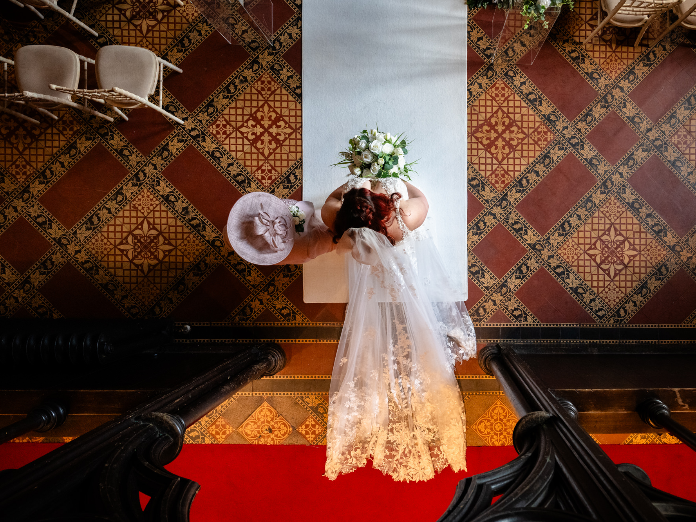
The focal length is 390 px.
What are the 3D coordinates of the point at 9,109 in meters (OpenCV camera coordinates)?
(-2.85, -1.28, 3.37)

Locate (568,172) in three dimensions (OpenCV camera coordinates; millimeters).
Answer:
(1966, -793, 3463)

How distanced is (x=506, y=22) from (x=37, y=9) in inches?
161

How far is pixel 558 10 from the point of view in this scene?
309 centimetres

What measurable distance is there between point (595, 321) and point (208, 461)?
3582mm

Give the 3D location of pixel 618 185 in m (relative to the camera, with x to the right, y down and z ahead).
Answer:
(2.41, -0.67, 3.45)

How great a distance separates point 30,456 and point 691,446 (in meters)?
4.49

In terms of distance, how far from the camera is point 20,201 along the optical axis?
11.8 ft

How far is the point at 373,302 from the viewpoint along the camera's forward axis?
255 centimetres

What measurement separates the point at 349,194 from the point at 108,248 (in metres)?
2.52

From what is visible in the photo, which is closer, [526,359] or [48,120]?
[526,359]

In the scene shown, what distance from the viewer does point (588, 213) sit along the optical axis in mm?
3466

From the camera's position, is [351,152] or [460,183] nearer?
[351,152]

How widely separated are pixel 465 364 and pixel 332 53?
2989 mm

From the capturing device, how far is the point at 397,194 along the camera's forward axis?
2.42 m

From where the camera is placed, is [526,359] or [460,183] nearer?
[526,359]

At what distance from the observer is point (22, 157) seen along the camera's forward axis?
11.8 feet

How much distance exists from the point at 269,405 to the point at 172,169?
228cm

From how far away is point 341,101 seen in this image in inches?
136

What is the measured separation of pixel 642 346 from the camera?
340 cm

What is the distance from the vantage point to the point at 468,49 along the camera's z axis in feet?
11.4
